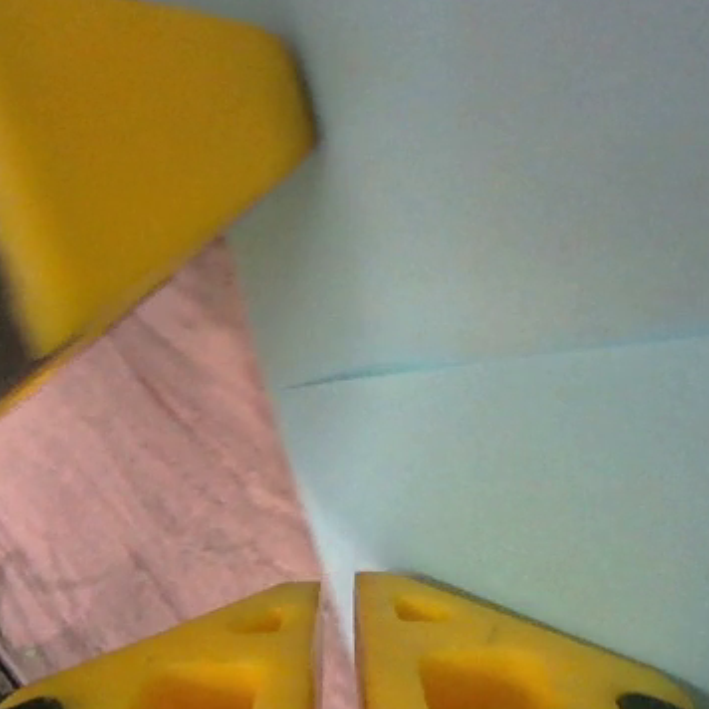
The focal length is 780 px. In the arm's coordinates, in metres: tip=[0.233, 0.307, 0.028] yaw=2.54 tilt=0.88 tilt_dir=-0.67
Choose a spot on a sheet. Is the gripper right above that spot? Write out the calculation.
Sheet: pixel (588, 142)
Going straight down, the gripper lands at: (415, 569)
Gap right in the picture ~ 0.019 m
Gap up in the picture ~ 0.057 m
Picture right, in the arm's axes = (cos(yaw), sin(yaw)) = (cos(2.54), sin(2.54)) = (-0.824, 0.566)
Picture up, in the arm's axes = (-sin(yaw), cos(yaw)) = (-0.566, -0.824)
Move = gap right * picture right + gap up * picture up = 0.019 * (-0.824, 0.566) + 0.057 * (-0.566, -0.824) = (-0.048, -0.036) m
Goal = tip + move = (0.233, 0.307) + (-0.048, -0.036) = (0.185, 0.271) m
Length of the move = sqrt((-0.048)**2 + (-0.036)**2) = 0.060 m
Lined up (within 0.02 m)? 0.060 >= 0.02, so no
